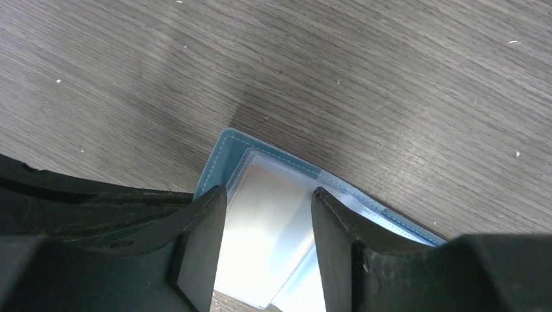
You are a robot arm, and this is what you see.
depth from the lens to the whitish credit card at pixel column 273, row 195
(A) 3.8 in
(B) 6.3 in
B
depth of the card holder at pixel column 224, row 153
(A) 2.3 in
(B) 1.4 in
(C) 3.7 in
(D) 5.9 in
D
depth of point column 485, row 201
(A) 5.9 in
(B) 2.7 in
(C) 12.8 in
A
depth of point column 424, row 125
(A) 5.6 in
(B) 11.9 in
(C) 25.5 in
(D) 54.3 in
A
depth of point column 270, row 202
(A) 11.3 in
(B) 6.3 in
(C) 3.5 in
B
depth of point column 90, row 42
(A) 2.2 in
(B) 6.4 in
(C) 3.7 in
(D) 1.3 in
B
